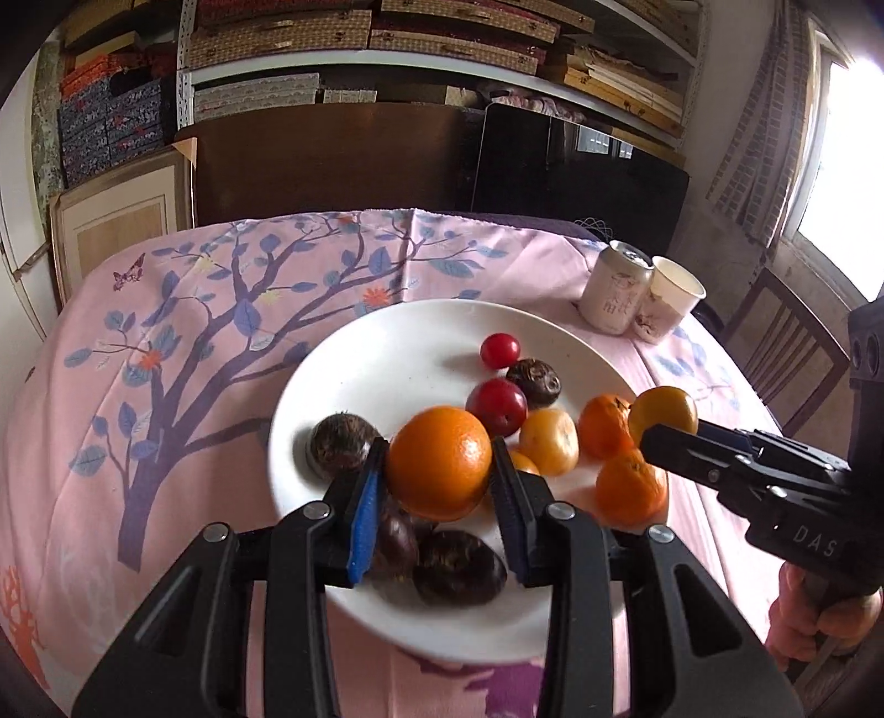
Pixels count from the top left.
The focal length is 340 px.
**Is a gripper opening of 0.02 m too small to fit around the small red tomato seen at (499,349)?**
Yes

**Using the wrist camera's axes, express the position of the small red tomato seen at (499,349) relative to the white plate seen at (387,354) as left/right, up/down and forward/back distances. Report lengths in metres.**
Right: 0.08 m, up: 0.00 m and forward: 0.00 m

